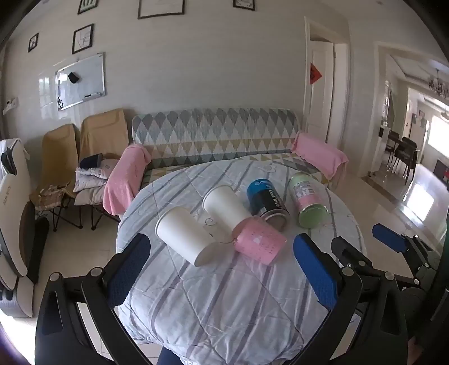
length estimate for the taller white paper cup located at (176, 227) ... 10.2 centimeters
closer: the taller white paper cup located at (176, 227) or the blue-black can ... the taller white paper cup
